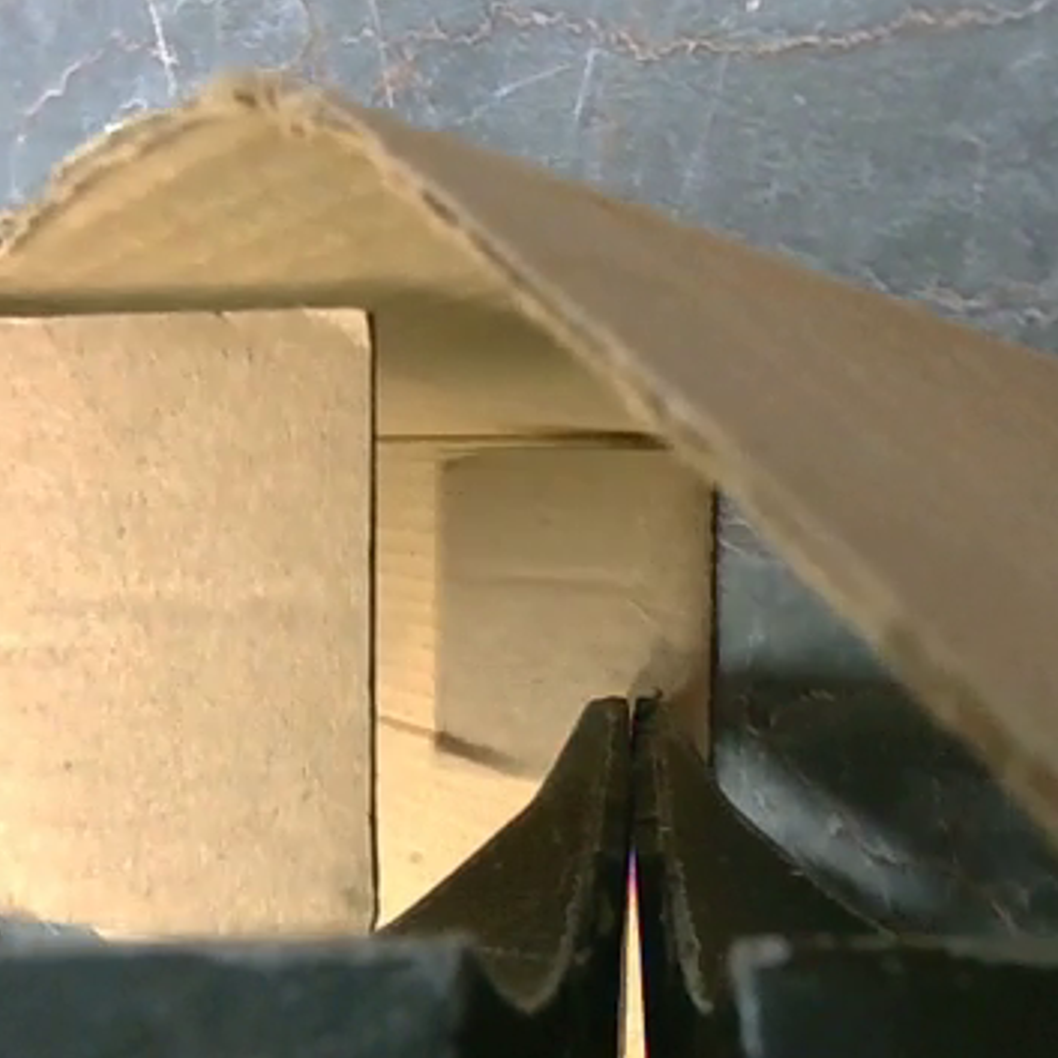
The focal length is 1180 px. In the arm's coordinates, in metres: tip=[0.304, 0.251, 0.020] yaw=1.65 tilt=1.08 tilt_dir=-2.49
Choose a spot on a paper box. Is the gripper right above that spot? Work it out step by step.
Paper box: pixel (193, 543)
Where the gripper would land: (685, 722)
Offset right in the image ≈ 0.021 m (measured in the arm's xy plane; from this camera angle, the point appears left of the landing spot)
Offset up in the image ≈ 0.024 m
Image right, in the arm's axes = (cos(yaw), sin(yaw)) = (cos(1.65), sin(1.65)) = (-0.079, 0.997)
Image up, in the arm's axes = (-sin(yaw), cos(yaw)) = (-0.997, -0.079)
Move = offset right · image right + offset up · image up = 0.021 · (-0.079, 0.997) + 0.024 · (-0.997, -0.079) = (-0.026, 0.019) m
New position = tip + move = (0.304, 0.251) + (-0.026, 0.019) = (0.278, 0.270) m
Length of the move = √((-0.026)² + 0.019²) = 0.032 m
Lined up (within 0.02 m)? 0.032 ≥ 0.02, so no
